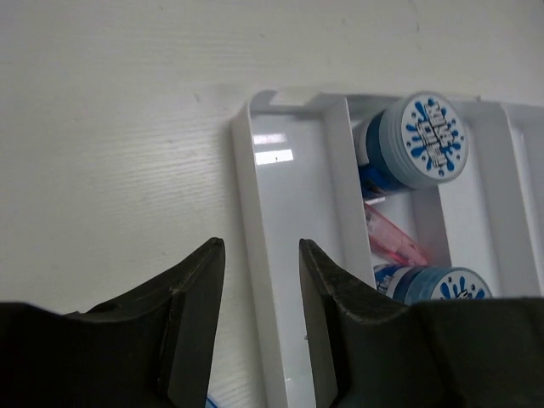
Judging by the photo, is the white compartmented tray at x=478, y=221 left of the gripper fingertips or right of them? Right.
Is 16 cm of forward travel too little to carry the fingertips to the point where they line up with the round jar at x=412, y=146? No.
is the round jar on the right or left of the robot hand in this shot? Right.
which direction in depth does the round jar travel to get to the white compartmented tray at x=478, y=221: farther from the camera or closer to it? Farther.
